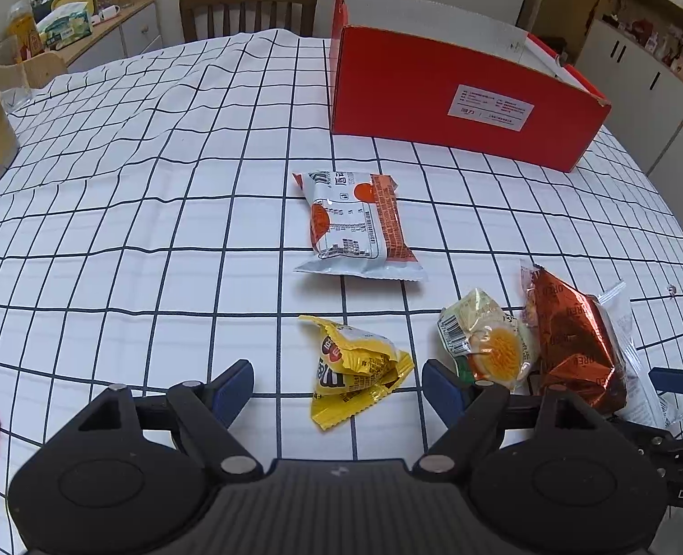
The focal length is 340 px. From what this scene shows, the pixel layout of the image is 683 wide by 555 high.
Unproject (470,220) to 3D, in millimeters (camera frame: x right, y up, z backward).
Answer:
(100, 45, -246)

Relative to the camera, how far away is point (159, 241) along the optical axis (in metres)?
0.206

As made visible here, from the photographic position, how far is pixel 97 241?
0.202m

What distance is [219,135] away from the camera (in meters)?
0.273

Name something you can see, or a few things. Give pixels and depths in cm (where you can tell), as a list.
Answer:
- clear pastry packet [491,344]
- crumpled yellow snack packet [357,371]: 13.7 cm
- open red box [459,106]: 25.2 cm

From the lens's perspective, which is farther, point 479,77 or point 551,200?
point 551,200

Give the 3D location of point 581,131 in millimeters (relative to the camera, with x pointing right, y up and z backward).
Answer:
(244, 150, -256)

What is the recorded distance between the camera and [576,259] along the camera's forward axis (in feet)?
0.791

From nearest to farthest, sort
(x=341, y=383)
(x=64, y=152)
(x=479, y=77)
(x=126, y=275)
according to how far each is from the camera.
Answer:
(x=341, y=383)
(x=126, y=275)
(x=479, y=77)
(x=64, y=152)

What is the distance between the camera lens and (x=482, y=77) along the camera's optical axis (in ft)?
0.734

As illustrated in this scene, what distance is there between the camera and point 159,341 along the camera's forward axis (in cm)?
17.1

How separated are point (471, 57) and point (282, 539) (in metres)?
0.293

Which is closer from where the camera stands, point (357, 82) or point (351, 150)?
point (357, 82)

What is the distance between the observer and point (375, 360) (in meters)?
0.143

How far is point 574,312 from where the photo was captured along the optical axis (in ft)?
0.463

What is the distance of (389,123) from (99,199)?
25.8 centimetres

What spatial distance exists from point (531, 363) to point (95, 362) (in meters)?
0.251

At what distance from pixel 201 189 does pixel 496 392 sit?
23.3cm
